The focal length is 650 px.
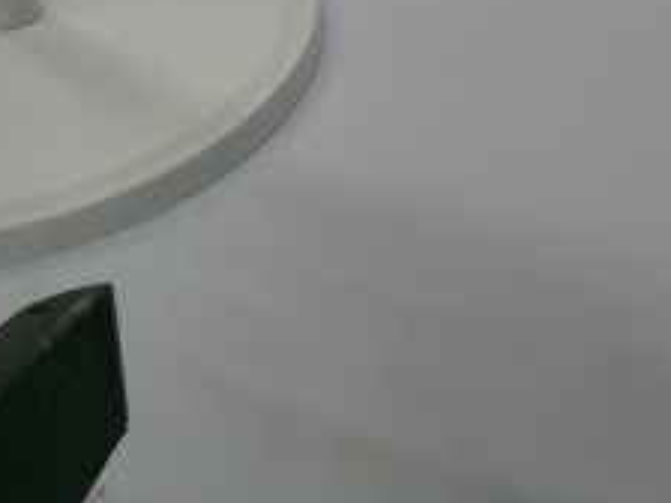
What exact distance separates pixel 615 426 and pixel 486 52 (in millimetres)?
134

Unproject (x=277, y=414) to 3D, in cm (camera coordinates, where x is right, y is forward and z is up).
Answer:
(-1.2, 13.5, -3.4)

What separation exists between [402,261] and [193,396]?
2.31 inches

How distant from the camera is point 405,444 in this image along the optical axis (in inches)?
5.11

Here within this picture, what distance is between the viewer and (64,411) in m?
0.075

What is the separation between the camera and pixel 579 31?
223mm

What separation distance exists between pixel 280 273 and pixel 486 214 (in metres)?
0.056

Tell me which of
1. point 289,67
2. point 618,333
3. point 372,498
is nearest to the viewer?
point 372,498

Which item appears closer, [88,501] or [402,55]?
[88,501]

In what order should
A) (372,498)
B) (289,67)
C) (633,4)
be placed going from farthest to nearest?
(633,4) → (289,67) → (372,498)

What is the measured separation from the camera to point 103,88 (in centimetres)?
19.5

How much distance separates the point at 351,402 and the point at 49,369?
75 millimetres

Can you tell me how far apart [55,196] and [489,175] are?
114 mm

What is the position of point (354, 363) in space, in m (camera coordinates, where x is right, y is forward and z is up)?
(0.004, 0.142, -0.025)

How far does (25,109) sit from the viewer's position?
191 mm

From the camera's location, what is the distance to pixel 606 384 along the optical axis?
13.7 cm

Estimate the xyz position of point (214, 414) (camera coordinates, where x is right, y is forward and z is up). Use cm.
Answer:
(-2.5, 13.6, -3.4)

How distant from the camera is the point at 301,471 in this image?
0.417 ft

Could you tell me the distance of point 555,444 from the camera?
5.06 inches

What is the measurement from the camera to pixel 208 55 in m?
0.203

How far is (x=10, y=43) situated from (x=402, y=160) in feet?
0.437

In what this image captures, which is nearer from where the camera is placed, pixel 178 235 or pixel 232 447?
pixel 232 447

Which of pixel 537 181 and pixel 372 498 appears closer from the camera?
pixel 372 498
